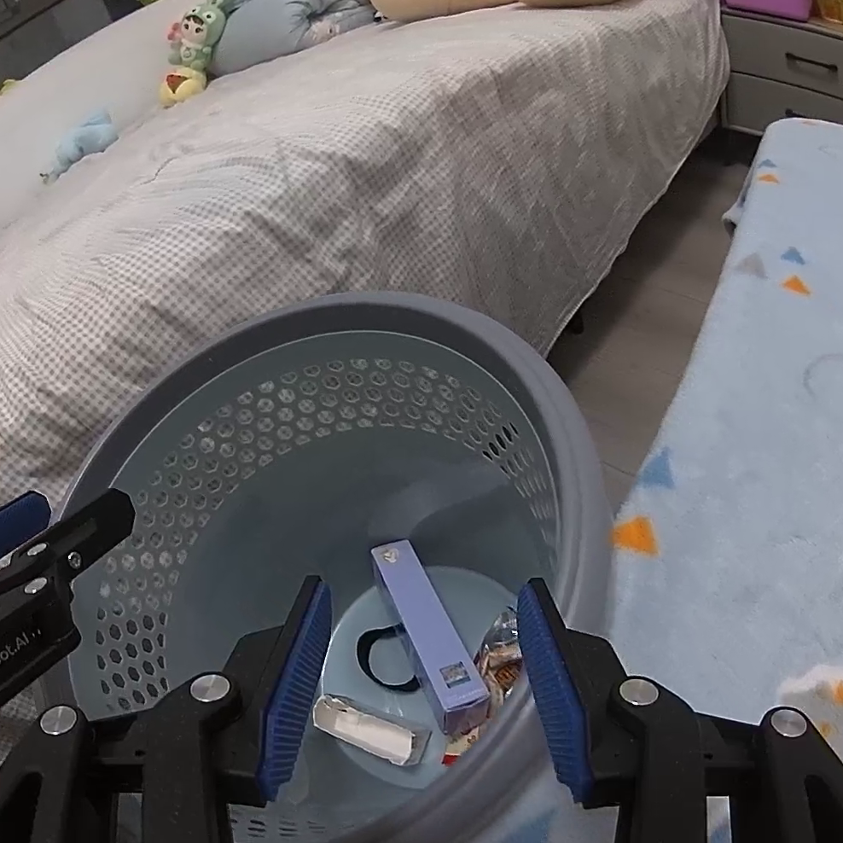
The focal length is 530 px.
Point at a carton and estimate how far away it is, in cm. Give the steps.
Location: (429, 630)
Edge pixels: (406, 646), (453, 624)
Span in pixels = sqrt((453 - 406)^2 + (646 - 624)^2) = 52 px
True span ≈ 3.5 cm
Depth = focal length * true span / span in pixels = 530 * 3.5 / 52 = 35.7 cm
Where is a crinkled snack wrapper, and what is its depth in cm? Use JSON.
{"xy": [499, 656], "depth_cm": 34.8}
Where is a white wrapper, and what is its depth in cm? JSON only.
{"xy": [369, 729], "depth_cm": 34.4}
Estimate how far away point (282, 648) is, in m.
0.089
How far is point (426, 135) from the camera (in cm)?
39.8
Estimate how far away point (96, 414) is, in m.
0.292
